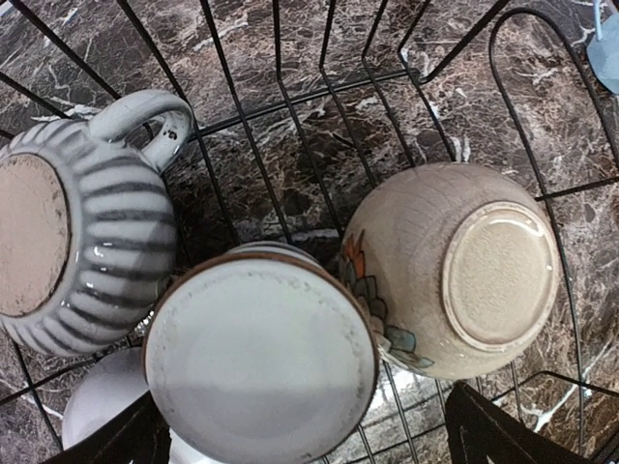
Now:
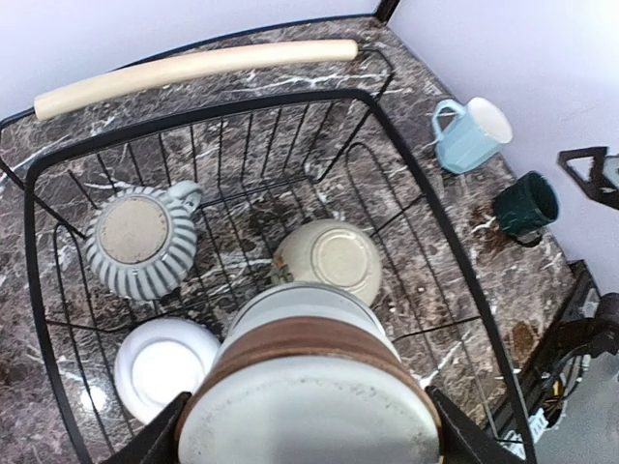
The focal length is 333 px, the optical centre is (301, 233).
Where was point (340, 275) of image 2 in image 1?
[494, 313]
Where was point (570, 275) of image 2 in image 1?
out of view
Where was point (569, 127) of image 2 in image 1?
out of view
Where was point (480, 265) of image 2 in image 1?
out of view
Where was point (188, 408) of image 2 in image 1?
on the gripper
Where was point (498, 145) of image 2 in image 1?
out of view
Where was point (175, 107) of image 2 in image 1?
out of view
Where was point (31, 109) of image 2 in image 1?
out of view
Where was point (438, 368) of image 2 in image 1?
[565, 398]
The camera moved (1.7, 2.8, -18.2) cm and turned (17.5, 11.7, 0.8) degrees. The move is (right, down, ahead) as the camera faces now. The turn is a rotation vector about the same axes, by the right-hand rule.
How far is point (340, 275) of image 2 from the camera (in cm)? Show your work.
Same point in image 1: (494, 313)
Lens distortion: too large to triangulate
Depth: about 28.9 cm
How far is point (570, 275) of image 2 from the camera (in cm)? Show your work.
Same point in image 1: out of view, so can't triangulate
Depth: about 50.1 cm
